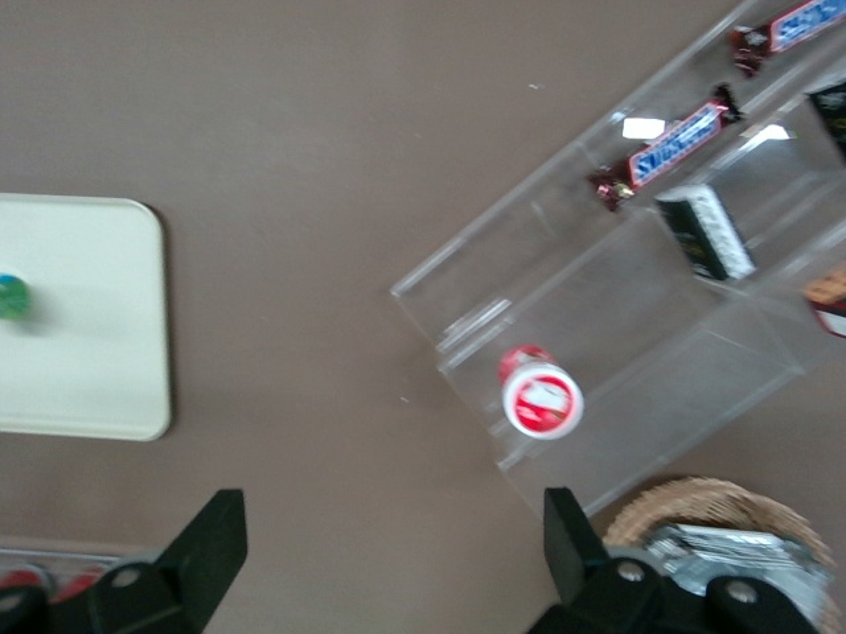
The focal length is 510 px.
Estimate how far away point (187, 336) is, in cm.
55.7
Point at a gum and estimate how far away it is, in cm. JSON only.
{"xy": [11, 296], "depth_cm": 53.6}
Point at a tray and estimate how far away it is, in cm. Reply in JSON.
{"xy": [94, 344], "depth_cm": 56.1}
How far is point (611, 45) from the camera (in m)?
0.487
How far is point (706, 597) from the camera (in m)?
0.094
